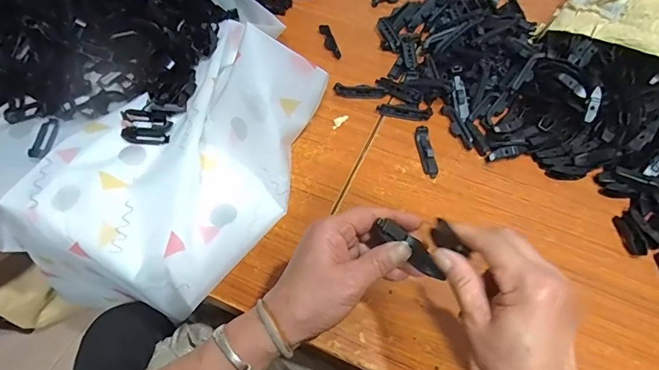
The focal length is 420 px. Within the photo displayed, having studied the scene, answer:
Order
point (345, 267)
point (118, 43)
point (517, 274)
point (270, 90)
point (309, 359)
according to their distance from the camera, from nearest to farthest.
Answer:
point (517, 274) < point (345, 267) < point (270, 90) < point (309, 359) < point (118, 43)

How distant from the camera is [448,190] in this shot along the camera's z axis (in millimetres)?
520

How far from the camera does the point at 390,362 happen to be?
402 mm

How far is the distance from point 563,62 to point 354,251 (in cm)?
43.5

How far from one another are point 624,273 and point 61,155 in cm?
66.0

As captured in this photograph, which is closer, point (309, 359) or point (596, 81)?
point (309, 359)

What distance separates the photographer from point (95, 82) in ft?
1.973

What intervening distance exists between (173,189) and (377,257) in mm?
267

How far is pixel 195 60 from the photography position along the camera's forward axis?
578 mm

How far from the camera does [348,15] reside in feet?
2.341

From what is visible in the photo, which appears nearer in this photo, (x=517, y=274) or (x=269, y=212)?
(x=517, y=274)

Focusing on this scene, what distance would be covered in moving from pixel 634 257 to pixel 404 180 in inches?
10.66

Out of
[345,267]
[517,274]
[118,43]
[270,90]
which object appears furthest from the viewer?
[118,43]

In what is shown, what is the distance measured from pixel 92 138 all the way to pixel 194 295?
0.252 metres

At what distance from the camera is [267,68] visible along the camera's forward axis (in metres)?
0.436

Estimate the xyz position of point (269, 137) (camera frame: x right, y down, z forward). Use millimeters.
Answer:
(-67, -53, 469)

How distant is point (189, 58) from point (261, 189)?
226 millimetres

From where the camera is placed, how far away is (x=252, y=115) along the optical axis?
0.469 m

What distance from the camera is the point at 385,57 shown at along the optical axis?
65.7 cm

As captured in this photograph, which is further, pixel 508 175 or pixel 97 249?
pixel 508 175

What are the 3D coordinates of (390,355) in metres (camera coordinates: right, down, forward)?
(0.058, 0.165, 0.405)

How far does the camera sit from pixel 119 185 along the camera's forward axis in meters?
0.496

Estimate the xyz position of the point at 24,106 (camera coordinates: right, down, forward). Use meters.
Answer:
(-0.393, -0.101, 0.541)
